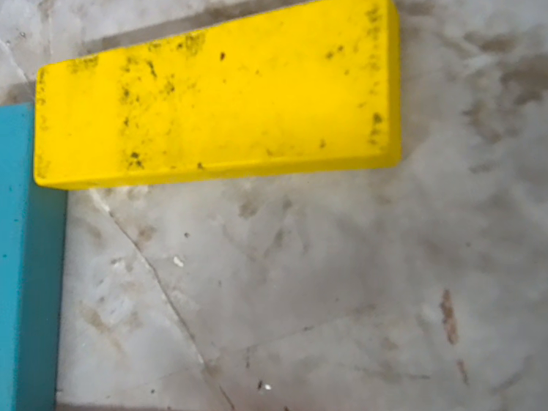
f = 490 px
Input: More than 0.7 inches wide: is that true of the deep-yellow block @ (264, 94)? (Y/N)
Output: Y
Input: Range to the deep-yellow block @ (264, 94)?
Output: 0.099 meters
